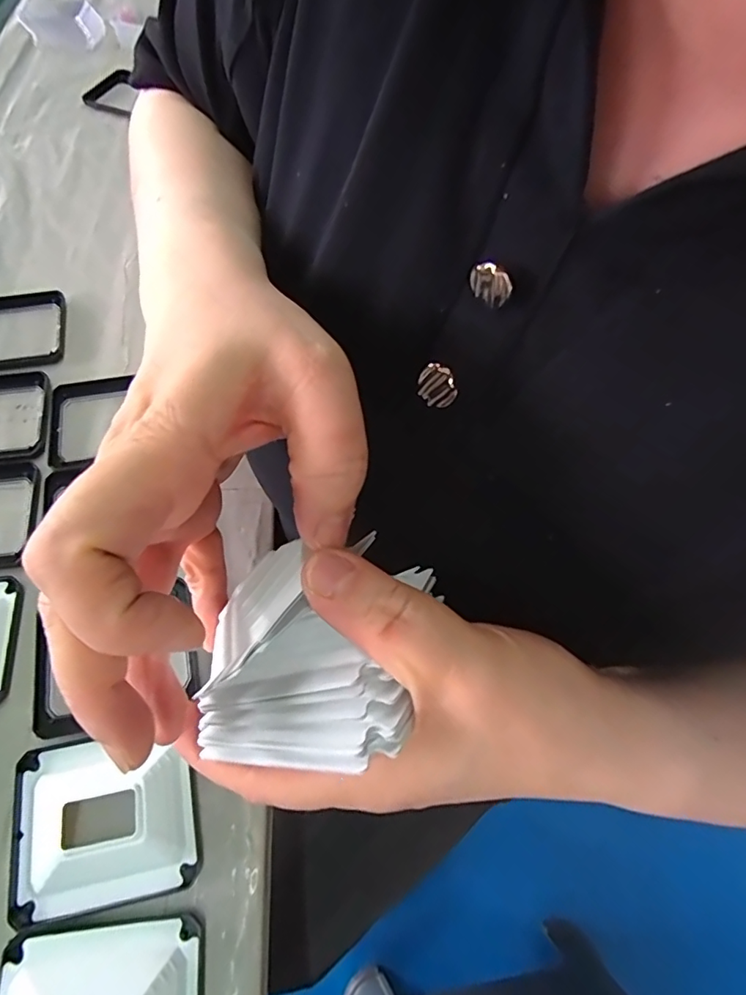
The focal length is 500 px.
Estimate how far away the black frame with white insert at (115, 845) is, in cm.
22.4
